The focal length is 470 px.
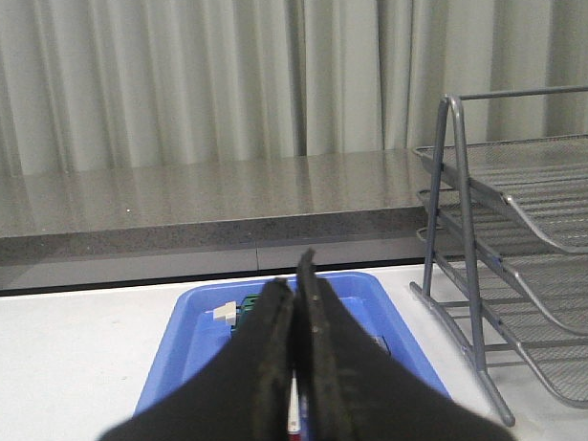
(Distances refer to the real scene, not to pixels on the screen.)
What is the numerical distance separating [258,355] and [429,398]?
2.9 centimetres

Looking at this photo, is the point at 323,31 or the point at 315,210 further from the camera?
the point at 323,31

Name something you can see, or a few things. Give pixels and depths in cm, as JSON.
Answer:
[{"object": "rack", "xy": [466, 185], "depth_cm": 44.3}]

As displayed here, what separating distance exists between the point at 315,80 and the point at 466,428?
4.312 feet

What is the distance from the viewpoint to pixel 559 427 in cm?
39.9

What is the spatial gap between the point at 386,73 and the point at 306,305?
4.454ft

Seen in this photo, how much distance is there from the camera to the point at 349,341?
0.282 ft

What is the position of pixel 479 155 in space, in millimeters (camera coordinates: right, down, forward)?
(260, -91, 658)

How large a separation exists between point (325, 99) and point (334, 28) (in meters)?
0.192

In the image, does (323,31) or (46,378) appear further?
(323,31)

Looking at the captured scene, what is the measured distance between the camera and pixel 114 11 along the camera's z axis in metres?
1.210

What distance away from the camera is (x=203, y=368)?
0.264 feet

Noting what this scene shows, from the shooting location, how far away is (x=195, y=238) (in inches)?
28.75

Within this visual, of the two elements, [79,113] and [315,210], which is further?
[79,113]

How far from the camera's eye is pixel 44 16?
48.42 inches

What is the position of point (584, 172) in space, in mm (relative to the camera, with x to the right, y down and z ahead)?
(351, -58, 570)

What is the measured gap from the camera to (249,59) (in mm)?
1284

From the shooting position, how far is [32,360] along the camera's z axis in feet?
1.833
